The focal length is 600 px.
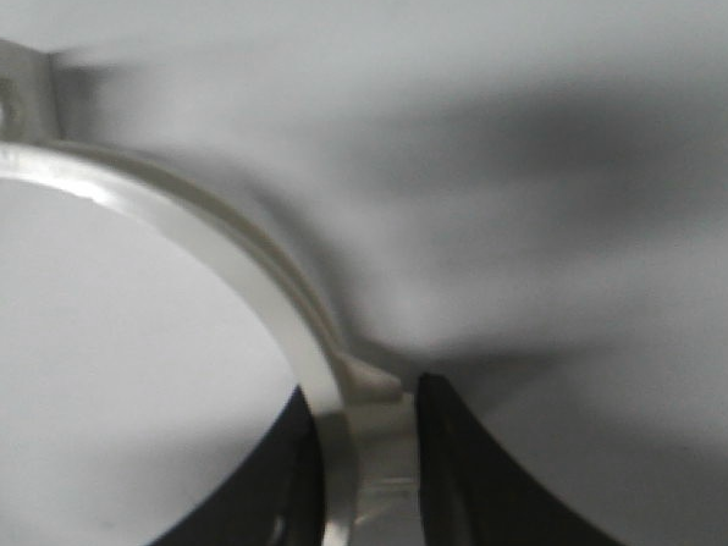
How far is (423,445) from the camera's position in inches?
3.46

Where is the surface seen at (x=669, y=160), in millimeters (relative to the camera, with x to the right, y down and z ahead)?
(58, -21, 114)

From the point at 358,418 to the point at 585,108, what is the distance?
0.236 feet

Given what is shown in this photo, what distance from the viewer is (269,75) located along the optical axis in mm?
121

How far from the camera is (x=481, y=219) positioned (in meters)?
0.120

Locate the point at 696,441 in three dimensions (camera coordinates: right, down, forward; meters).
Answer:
(0.066, 0.033, 0.120)

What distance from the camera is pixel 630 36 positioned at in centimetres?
11.2

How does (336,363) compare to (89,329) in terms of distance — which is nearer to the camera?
(336,363)

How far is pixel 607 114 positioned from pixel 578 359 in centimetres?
4.8

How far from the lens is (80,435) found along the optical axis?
5.35 inches

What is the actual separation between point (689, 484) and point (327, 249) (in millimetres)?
86

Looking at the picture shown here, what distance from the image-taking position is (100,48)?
12.5 cm

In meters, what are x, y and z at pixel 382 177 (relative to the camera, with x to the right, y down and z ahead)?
(0.004, -0.019, 0.121)

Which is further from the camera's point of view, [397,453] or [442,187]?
[442,187]

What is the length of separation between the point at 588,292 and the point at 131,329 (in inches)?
3.78

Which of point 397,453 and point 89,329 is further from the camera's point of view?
point 89,329

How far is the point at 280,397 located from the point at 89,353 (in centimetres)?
4.3

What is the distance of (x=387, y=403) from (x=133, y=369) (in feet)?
0.197

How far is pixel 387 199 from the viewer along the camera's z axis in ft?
0.398

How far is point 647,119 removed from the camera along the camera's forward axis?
114 mm

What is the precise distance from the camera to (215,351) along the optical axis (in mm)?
130
